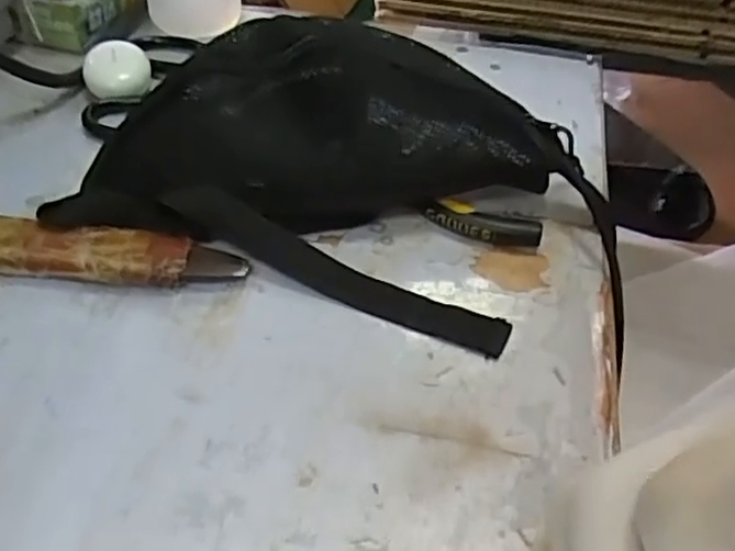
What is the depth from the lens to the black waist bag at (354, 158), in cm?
42.6
